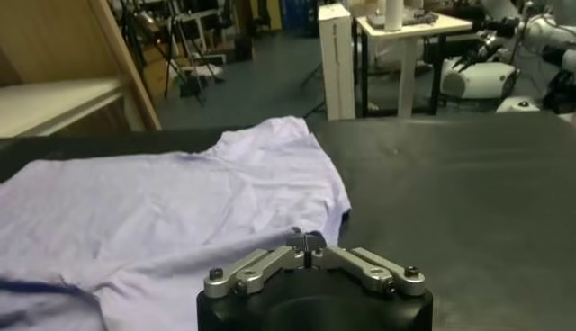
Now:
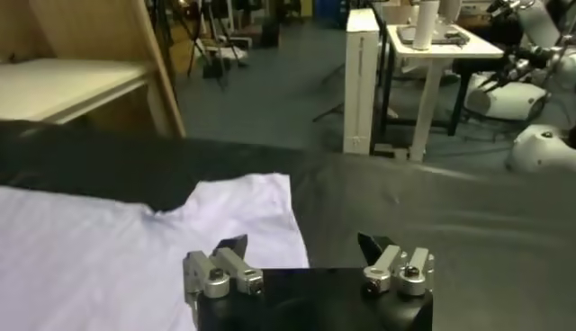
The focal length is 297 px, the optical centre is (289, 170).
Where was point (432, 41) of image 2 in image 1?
[403, 23]
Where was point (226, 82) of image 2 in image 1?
[204, 97]
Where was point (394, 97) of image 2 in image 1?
[372, 92]
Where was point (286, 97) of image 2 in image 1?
[266, 104]
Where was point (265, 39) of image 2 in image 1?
[238, 52]
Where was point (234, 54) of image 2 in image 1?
[210, 71]
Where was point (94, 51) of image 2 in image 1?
[64, 73]
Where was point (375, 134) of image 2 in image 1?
hidden
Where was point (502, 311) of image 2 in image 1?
[522, 229]
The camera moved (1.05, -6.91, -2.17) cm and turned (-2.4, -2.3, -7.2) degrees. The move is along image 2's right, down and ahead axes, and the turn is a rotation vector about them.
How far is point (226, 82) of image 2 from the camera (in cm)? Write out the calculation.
Same point in image 1: (204, 97)
Lens distortion: small
Corrected for the turn = (204, 97) rotated by (2.4, 2.3, 7.2) degrees = (226, 75)
Disparity in y = 75 - 82 = -7 px, too small to triangulate
Depth ≈ 350.5 cm
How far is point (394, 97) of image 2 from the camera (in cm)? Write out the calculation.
Same point in image 1: (372, 92)
Lens distortion: small
Corrected for the turn = (372, 92) rotated by (2.4, 2.3, 7.2) degrees = (396, 90)
Disparity in y = 90 - 97 = -7 px, too small to triangulate
Depth ≈ 282.4 cm
